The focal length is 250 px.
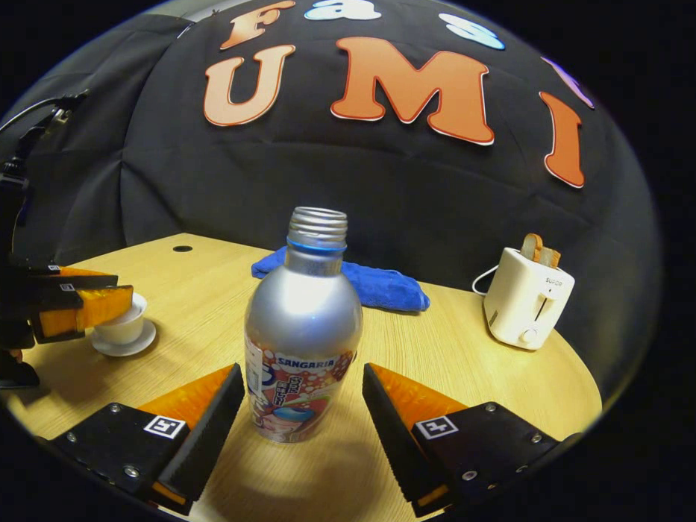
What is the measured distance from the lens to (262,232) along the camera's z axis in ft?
1.888

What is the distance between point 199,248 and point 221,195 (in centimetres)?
17.1

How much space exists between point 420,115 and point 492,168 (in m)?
0.195

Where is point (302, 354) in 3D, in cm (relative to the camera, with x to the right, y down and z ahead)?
(-1.9, 4.7, 9.5)

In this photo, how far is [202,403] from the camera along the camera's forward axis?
79mm

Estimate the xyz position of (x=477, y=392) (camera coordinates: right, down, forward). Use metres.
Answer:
(0.180, 0.186, 0.229)

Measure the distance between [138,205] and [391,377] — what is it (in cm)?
82.7

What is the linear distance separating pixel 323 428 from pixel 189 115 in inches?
31.90

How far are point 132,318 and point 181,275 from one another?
228mm

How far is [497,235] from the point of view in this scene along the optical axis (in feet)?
1.535

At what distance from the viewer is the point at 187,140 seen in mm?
471

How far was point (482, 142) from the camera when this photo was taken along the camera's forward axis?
384 mm

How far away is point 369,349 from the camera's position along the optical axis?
30.0 centimetres

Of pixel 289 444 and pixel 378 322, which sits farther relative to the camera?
pixel 378 322

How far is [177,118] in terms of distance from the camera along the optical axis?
0.433m

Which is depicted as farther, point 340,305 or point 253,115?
point 253,115

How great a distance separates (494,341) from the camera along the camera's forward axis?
350mm

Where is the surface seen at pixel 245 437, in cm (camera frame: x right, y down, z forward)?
(-7.6, 16.9, 13.2)

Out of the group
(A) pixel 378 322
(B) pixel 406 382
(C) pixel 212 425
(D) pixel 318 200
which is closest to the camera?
(C) pixel 212 425

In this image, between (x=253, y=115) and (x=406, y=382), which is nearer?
(x=406, y=382)

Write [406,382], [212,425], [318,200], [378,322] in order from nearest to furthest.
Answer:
[212,425] < [406,382] < [378,322] < [318,200]

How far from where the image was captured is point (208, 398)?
85 millimetres

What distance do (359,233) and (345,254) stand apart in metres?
0.069
